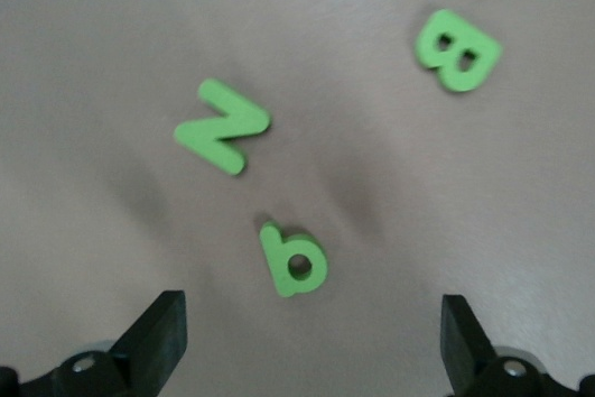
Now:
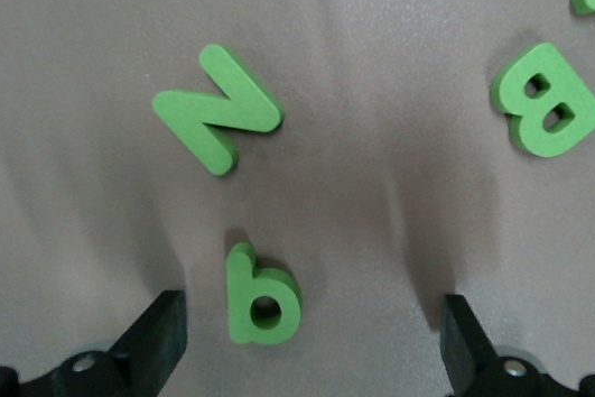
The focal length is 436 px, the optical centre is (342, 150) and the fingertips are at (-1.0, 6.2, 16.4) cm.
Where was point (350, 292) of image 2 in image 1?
[359, 235]
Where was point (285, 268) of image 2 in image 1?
[305, 231]
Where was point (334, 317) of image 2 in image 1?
[353, 259]
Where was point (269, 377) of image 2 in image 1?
[316, 319]
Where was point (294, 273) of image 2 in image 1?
[313, 233]
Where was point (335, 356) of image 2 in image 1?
[363, 288]
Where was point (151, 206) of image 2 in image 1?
[193, 213]
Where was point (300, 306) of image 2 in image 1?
[325, 256]
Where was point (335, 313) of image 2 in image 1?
[353, 256]
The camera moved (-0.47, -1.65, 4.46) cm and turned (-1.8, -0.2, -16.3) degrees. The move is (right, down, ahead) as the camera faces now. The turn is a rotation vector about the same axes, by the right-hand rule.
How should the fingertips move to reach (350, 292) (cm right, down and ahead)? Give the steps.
Same point in image 1: (359, 235)
Lens distortion: small
Without the rotation = (359, 235) rotated by (1.8, 0.2, 16.3) degrees = (338, 223)
Parallax in y = 223 - 292 = -69 px
Pixels from centre = 223 - 150 = 73 px
Depth = (focal length · move down - pixels from centre · move ahead) / parallax = (436 · (-1.65) - 73 · 4.46) / (-69) = (-719.4 - 325.58) / (-69) = -1044.98 / (-69) = 15.1 cm
Right of the camera = (x - centre x) · depth / focal length = (350 - 342) · 15.1 / 436 = 0.3 cm
Down from the camera = (y - centre y) · depth / focal length = (292 - 150) · 15.1 / 436 = 4.9 cm
From the fingertips = (right, down, depth) - fingertips = (0.3, 4.9, 15.1) - (-1.0, 6.2, 16.4) = (1.3, -1.3, -1.3) cm
Between the fingers? maybe
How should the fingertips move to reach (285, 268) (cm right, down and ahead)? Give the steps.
Same point in image 1: (305, 231)
Lens distortion: small
Without the rotation = (305, 231) rotated by (1.8, 0.2, 16.3) degrees = (287, 204)
Parallax in y = 204 - 268 = -64 px
Pixels from centre = 204 - 150 = 54 px
Depth = (focal length · move down - pixels from centre · move ahead) / parallax = (436 · (-1.65) - 54 · 4.46) / (-64) = (-719.4 - 240.84) / (-64) = -960.24 / (-64) = 15.0 cm
Right of the camera = (x - centre x) · depth / focal length = (285 - 342) · 15.0 / 436 = -2.0 cm
Down from the camera = (y - centre y) · depth / focal length = (268 - 150) · 15.0 / 436 = 4.1 cm
From the fingertips = (right, down, depth) - fingertips = (-2.0, 4.1, 15.0) - (-1.0, 6.2, 16.4) = (-1.0, -2.1, -1.4) cm
Between the fingers? no
